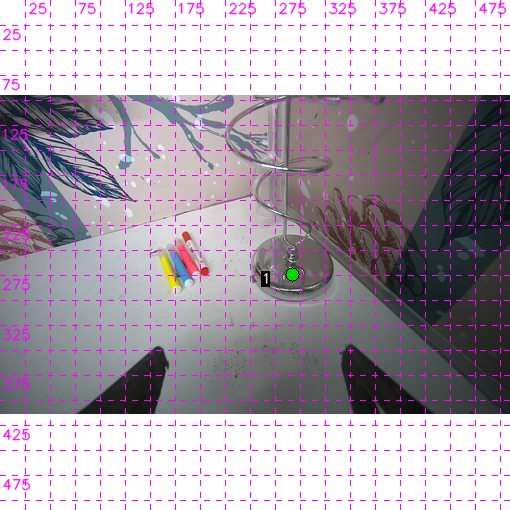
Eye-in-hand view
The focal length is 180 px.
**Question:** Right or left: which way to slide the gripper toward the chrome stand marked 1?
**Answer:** Right, judging by the image.

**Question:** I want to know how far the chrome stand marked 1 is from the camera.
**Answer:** 300 millimeters.

